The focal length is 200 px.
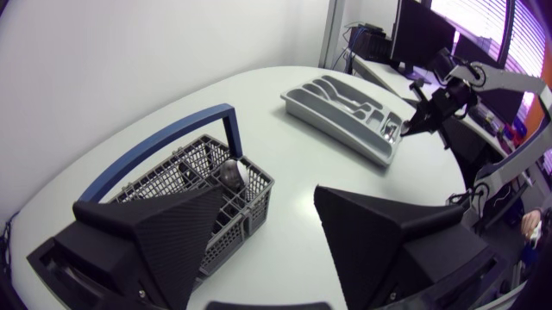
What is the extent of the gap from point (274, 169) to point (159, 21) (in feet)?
1.76

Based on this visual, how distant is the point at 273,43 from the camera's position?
885 millimetres

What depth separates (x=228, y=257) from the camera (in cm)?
26.7

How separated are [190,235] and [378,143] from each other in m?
0.54

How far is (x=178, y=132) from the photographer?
17.3 cm

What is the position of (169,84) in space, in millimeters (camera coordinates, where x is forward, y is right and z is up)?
(588, -335, 190)

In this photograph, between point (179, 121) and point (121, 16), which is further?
point (121, 16)

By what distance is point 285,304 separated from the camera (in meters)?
0.22

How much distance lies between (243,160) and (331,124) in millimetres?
286

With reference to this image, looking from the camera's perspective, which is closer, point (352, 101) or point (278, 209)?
point (278, 209)

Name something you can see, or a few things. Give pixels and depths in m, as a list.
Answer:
- basket (185, 164): 0.264 m

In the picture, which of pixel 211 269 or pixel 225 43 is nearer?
pixel 211 269

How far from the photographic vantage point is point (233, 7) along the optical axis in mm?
604

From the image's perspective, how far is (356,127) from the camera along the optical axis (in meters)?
0.52

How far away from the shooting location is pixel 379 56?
112.5 cm

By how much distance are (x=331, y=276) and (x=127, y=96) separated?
2.245 ft

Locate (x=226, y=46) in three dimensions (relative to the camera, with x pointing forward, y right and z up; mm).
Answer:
(689, -162, 366)

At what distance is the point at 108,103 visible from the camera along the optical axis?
1.410ft
